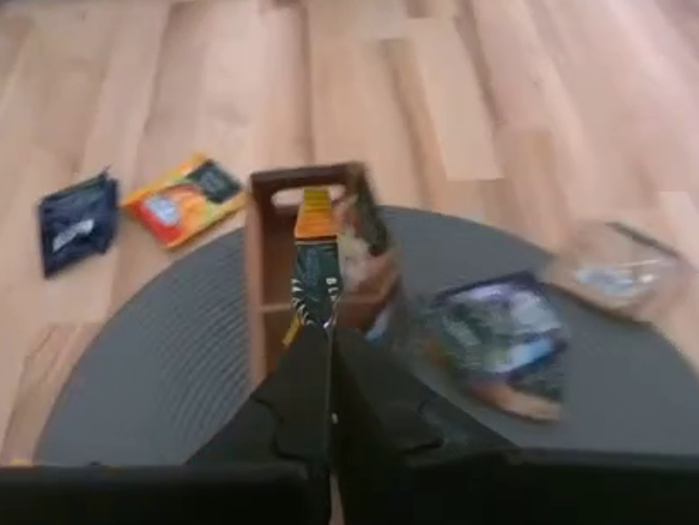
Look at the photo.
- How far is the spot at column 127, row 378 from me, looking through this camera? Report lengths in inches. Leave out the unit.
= 12.3
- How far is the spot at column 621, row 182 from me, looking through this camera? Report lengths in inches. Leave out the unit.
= 16.2
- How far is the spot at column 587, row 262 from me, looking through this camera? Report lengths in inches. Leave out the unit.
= 14.3
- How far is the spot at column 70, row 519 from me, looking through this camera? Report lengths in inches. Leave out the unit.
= 1.3
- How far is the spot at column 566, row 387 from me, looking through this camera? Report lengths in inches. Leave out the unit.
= 12.6
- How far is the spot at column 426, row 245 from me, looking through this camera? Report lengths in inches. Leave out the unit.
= 14.7
